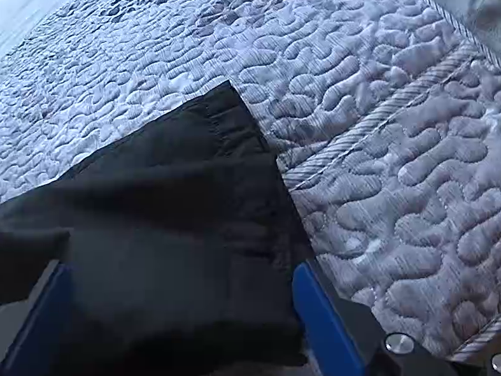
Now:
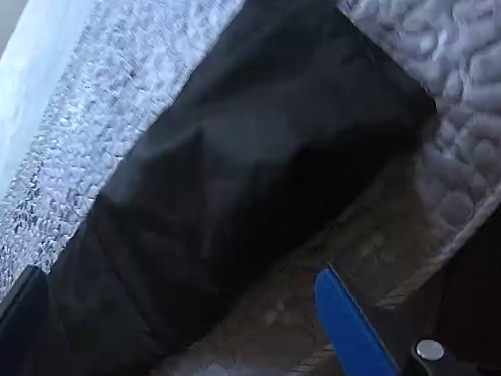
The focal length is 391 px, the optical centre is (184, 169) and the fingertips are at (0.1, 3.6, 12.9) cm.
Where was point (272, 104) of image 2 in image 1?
[152, 250]
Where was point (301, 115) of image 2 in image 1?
[175, 282]
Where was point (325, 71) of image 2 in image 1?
[222, 249]
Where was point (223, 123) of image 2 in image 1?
[90, 242]
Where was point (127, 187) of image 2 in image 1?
out of view
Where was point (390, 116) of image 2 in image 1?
[270, 323]
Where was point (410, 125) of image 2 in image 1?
[291, 334]
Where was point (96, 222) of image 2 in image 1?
out of view
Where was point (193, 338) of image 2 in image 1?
out of view
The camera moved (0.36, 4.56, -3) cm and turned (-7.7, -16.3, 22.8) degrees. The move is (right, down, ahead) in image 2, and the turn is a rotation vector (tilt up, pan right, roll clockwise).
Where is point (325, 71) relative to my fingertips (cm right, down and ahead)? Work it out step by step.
Match in image 1: (222, 249)
Lens distortion: too large to triangulate
Depth by eye ≈ 25.3 cm
Right of the camera ≈ 9.8 cm
Down from the camera ≈ -6.8 cm
From the fingertips = (right, down, depth) − fingertips = (9.8, -6.8, 25.3) − (0.1, 3.6, 12.9) = (9.7, -10.4, 12.4) cm
If I closed now, would that point be between the fingertips? no
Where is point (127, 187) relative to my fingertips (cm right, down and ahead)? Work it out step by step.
Match in image 1: out of view, so can't triangulate
Depth by eye ≈ 34.5 cm
Right of the camera = (x − centre x) × depth / focal length = (127 − 184) × 34.5 / 391 = -5.0 cm
Down from the camera = (y − centre y) × depth / focal length = (187 − 169) × 34.5 / 391 = 1.6 cm
From the fingertips = (right, down, depth) − fingertips = (-5.0, 1.6, 34.5) − (0.1, 3.6, 12.9) = (-5.1, -2.0, 21.6) cm
If I closed now, would that point be between the fingertips? no
